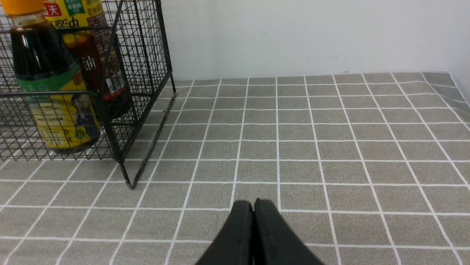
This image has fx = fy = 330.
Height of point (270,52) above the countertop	4.3 centimeters
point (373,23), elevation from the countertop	8.6 centimeters
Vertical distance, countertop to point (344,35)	6.7 centimeters
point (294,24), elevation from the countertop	8.8 centimeters
